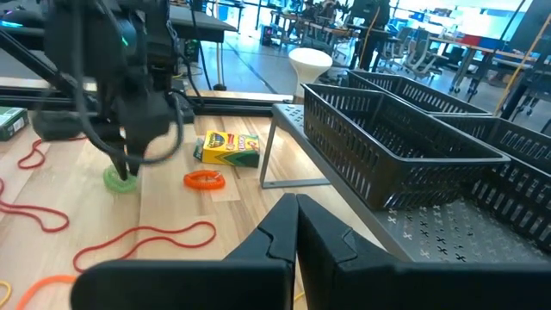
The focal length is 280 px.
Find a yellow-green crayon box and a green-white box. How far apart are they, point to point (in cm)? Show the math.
Yellow-green crayon box: at (228, 149), depth ~ 47.6 cm
Green-white box: at (14, 116), depth ~ 44.7 cm
Offset across the image ~ 34.7 cm
Depth offset = 47.6 - 44.7 = 2.9 cm
Distance = sqrt(offset across the image**2 + depth offset**2) = sqrt(34.7**2 + 2.9**2) = 34.8 cm
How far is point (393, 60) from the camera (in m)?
4.421
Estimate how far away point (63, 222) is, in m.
0.316
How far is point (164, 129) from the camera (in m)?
0.327
